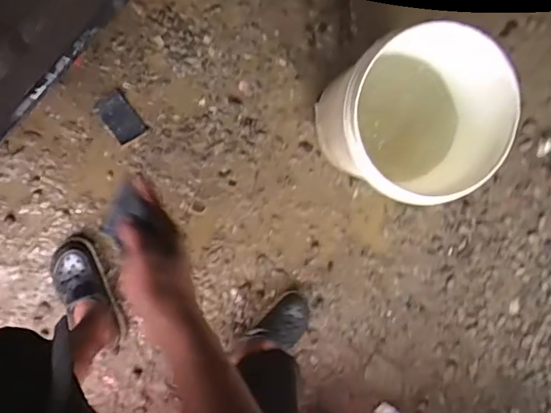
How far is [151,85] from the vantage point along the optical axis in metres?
1.13

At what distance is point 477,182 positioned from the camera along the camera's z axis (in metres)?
0.93

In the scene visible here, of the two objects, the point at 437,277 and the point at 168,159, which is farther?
the point at 437,277

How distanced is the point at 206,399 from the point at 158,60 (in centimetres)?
88.9

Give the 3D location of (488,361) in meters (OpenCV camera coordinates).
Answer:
(0.536, 0.390, 1.301)

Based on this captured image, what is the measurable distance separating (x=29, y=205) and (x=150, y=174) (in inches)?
10.41

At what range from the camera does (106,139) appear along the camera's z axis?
1119 millimetres

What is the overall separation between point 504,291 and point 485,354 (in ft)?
0.55

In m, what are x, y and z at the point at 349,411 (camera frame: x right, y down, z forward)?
(0.181, 0.503, 1.265)

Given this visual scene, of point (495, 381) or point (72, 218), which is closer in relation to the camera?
point (72, 218)

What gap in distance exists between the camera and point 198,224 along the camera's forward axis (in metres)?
1.17

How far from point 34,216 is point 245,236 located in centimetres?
45.9

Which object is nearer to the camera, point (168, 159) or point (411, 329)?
point (168, 159)

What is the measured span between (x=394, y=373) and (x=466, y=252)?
13.60 inches

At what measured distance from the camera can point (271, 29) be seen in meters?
1.16

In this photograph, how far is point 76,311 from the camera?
1068 millimetres

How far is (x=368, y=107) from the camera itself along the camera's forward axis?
3.513ft

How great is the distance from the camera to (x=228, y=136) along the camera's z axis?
1.16m

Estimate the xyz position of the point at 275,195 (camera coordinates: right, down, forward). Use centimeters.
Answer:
(0.1, -2.6, 119.9)

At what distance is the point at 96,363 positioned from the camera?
1.16 m

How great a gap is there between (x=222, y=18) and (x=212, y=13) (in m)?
0.02
